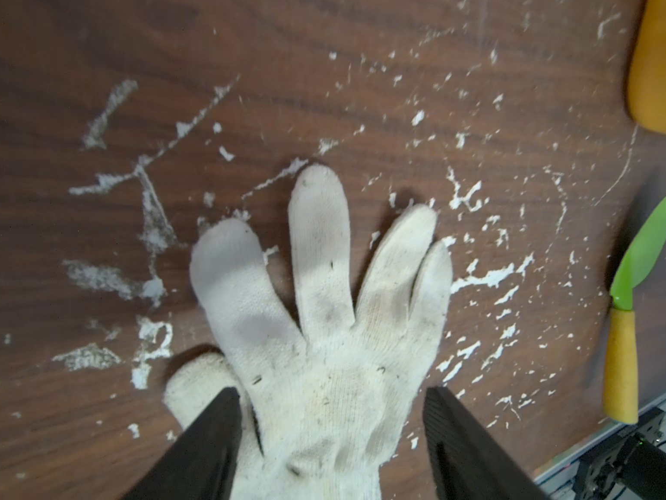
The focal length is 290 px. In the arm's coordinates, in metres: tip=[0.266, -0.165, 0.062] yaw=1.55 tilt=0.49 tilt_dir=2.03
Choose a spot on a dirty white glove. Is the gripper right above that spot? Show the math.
Dirty white glove: at (329, 322)
Where the gripper would land: (291, 336)
Error right in the picture: about 0.018 m
Error up in the picture: about 0.002 m
Picture right, in the arm's axes = (cos(yaw), sin(yaw)) = (cos(1.55), sin(1.55)) = (0.021, 1.000)
Picture up, in the arm's axes = (-sin(yaw), cos(yaw)) = (-1.000, 0.021)
Move = error right * picture right + error up * picture up = 0.018 * (0.021, 1.000) + 0.002 * (-1.000, 0.021) = (-0.002, 0.018) m
Goal = tip + move = (0.266, -0.165) + (-0.002, 0.018) = (0.264, -0.147) m
Length of the move = sqrt((-0.002)^2 + 0.018^2) = 0.018 m
Lined up (within 0.02 m)? 0.018 < 0.02, so yes
